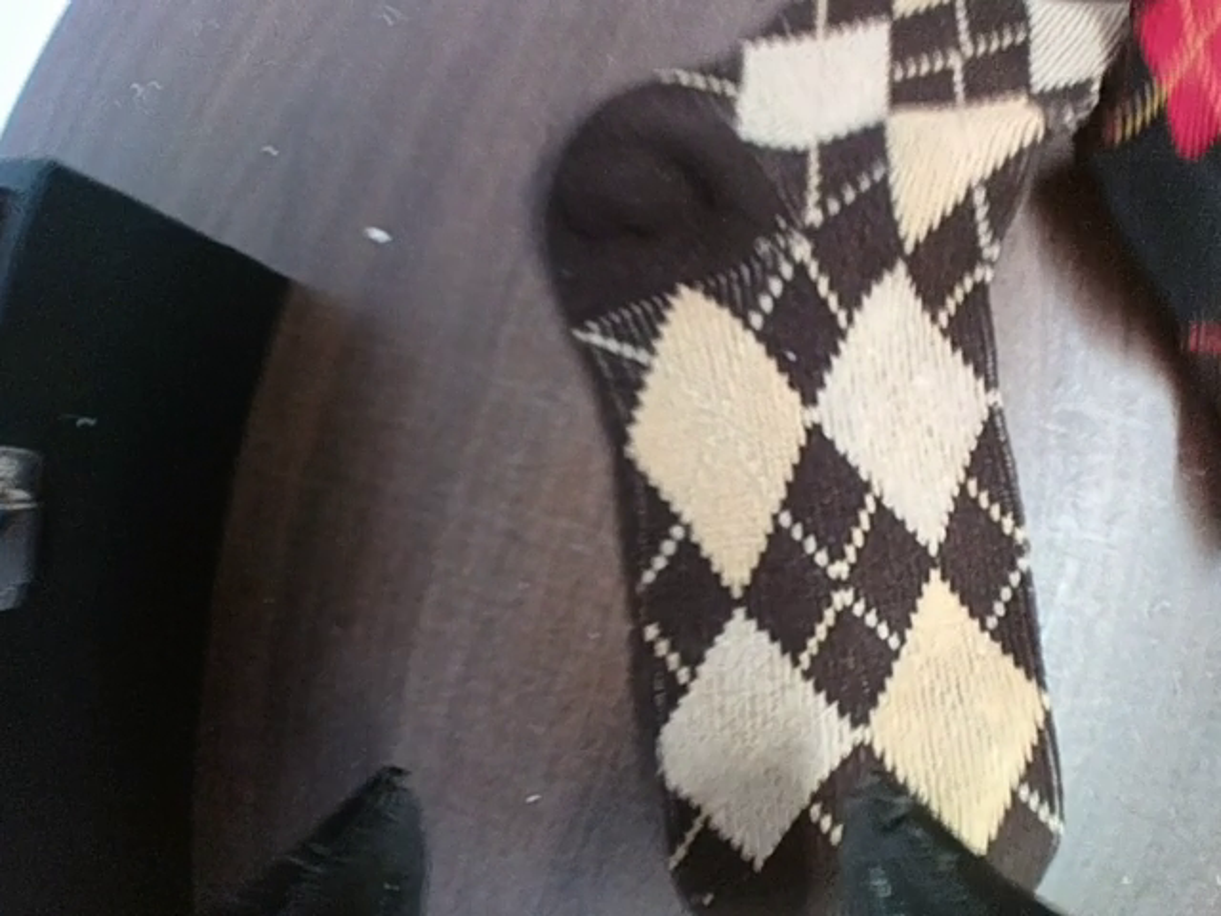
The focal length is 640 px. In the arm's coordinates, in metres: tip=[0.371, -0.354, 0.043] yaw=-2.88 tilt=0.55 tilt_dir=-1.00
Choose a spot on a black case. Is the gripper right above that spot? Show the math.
Black case: pixel (138, 325)
Where the gripper would land: (654, 765)
Error right in the picture: about -0.096 m
Error up in the picture: about 0.082 m
Picture right, in the arm's axes = (cos(yaw), sin(yaw)) = (cos(-2.88), sin(-2.88)) = (-0.966, -0.259)
Picture up, in the arm's axes = (-sin(yaw), cos(yaw)) = (0.259, -0.966)
Move = error right * picture right + error up * picture up = -0.096 * (-0.966, -0.259) + 0.082 * (0.259, -0.966) = (0.114, -0.054) m
Goal = tip + move = (0.371, -0.354) + (0.114, -0.054) = (0.485, -0.408) m
Distance to move = sqrt(0.114^2 + (-0.054)^2) = 0.126 m
Lined up (within 0.02 m)? 0.126 >= 0.02, so no
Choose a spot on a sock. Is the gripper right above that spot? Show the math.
Sock: pixel (777, 220)
Where the gripper would land: (654, 765)
Error right in the picture: about 0.023 m
Error up in the picture: about 0.101 m
Picture right, in the arm's axes = (cos(yaw), sin(yaw)) = (cos(-2.88), sin(-2.88)) = (-0.966, -0.259)
Picture up, in the arm's axes = (-sin(yaw), cos(yaw)) = (0.259, -0.966)
Move = error right * picture right + error up * picture up = 0.023 * (-0.966, -0.259) + 0.101 * (0.259, -0.966) = (0.004, -0.104) m
Goal = tip + move = (0.371, -0.354) + (0.004, -0.104) = (0.375, -0.458) m
Distance to move = sqrt(0.004^2 + (-0.104)^2) = 0.104 m
Lined up (within 0.02 m)? 0.104 >= 0.02, so no
